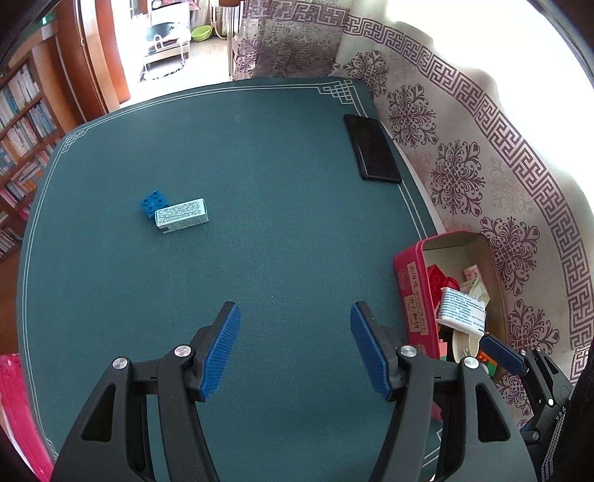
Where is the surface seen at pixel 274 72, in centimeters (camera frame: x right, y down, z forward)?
(-4.1, -37.9, 38.6)

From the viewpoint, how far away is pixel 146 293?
229 mm

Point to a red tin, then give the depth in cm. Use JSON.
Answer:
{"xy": [408, 292], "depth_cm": 25.6}

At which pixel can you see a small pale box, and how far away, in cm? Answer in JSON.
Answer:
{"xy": [182, 216], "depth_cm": 24.5}

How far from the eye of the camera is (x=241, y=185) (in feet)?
0.98

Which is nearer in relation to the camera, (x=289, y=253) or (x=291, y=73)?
(x=289, y=253)

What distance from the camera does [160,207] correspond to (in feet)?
0.82

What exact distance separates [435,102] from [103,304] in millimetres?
573

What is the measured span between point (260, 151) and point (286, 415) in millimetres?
360

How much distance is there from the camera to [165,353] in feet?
0.69

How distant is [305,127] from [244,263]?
0.26m

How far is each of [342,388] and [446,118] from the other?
42.8cm

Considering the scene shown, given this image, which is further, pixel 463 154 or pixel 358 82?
pixel 358 82

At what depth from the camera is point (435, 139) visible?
313 mm

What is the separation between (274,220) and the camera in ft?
0.94

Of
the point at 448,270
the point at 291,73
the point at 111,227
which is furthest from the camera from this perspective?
the point at 291,73

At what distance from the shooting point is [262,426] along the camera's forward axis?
0.20m

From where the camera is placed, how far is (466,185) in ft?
0.86

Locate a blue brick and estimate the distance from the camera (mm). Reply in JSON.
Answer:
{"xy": [152, 202], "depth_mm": 251}

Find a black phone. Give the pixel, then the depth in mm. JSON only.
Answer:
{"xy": [371, 154], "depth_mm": 350}

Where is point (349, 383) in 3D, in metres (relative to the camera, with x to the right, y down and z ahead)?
(0.065, 0.158, 0.227)
